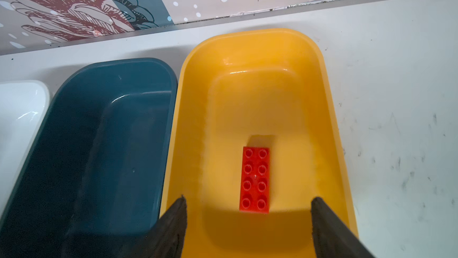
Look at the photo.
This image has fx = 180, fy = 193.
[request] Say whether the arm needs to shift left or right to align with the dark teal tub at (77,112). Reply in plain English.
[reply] To line up with the dark teal tub at (77,112), the gripper must shift left.
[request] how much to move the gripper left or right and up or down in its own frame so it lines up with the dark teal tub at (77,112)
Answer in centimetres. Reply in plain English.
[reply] The sideways and vertical offset from the gripper's axis to the dark teal tub at (77,112) is 23.0 centimetres left and 3.1 centimetres down.
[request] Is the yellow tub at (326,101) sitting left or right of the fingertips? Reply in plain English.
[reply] Aligning the TCP with the yellow tub at (326,101) requires a shift to the right.
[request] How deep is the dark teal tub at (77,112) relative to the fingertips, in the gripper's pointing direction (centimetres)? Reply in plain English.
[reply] In the gripper's forward direction, the gap from the tips to the dark teal tub at (77,112) measures 15.1 centimetres.
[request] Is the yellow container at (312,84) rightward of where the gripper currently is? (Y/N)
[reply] Y
